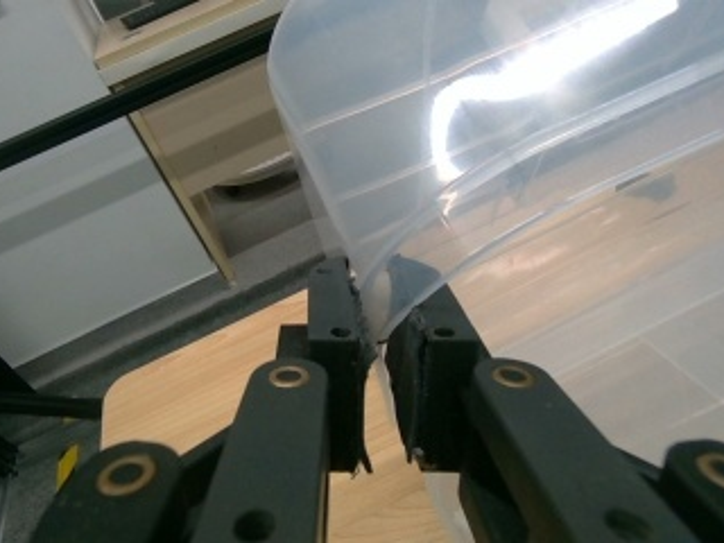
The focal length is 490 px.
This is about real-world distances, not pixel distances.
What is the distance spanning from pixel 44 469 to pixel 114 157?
0.80m

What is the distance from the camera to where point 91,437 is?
46.73 inches

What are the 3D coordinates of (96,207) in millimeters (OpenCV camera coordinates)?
(-698, -170, 1223)

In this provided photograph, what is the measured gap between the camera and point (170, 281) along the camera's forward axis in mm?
1421

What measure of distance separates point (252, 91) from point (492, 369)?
1330 mm

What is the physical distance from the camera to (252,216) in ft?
5.83

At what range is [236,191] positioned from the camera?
1.96m

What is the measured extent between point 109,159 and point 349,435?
1308 mm

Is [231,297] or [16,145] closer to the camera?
[16,145]

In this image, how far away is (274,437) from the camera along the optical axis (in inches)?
2.34

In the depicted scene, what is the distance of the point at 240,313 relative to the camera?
1.39m

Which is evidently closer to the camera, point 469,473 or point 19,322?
point 469,473

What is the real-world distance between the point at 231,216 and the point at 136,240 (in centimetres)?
53.5

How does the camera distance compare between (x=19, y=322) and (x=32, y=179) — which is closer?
(x=32, y=179)

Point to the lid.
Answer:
(573,227)

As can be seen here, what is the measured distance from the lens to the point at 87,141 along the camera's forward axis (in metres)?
1.14

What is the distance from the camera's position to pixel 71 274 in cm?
128.9

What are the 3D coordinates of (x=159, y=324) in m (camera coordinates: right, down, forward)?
(-0.620, 0.162, 1.447)
